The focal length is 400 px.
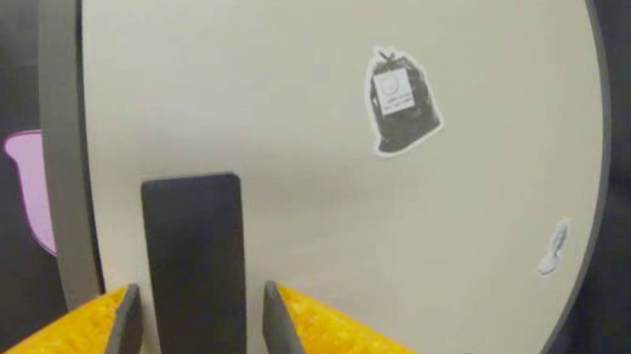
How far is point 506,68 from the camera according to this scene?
198 millimetres

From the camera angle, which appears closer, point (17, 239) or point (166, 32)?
point (166, 32)

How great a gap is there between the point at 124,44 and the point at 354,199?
122 mm

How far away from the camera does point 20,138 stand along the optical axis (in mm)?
546

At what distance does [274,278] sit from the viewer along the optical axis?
0.548 feet

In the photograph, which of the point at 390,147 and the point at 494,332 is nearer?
the point at 390,147

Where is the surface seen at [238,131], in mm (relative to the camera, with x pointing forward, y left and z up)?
(152, 30, 20)

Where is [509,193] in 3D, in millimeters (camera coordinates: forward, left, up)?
(209, -112, -14)

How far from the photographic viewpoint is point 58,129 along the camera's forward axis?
12.7cm

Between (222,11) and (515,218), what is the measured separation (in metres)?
0.201

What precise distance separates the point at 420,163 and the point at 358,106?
0.043 m

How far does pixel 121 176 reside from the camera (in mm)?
137

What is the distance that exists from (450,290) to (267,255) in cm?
11.0

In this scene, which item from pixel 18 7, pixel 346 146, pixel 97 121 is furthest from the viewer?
pixel 18 7

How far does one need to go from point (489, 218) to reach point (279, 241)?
11.9 cm

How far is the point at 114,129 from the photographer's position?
13.6 cm

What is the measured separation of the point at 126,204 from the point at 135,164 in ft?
0.060

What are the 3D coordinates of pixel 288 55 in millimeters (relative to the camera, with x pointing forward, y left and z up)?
(154, 10, 56)

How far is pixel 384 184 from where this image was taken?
17.8 centimetres

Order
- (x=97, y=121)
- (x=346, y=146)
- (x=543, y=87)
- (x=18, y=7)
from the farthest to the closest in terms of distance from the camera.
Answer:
(x=18, y=7) > (x=543, y=87) > (x=346, y=146) > (x=97, y=121)

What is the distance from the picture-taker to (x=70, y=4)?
12.0 cm

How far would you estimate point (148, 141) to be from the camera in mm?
141

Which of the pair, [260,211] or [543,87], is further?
[543,87]
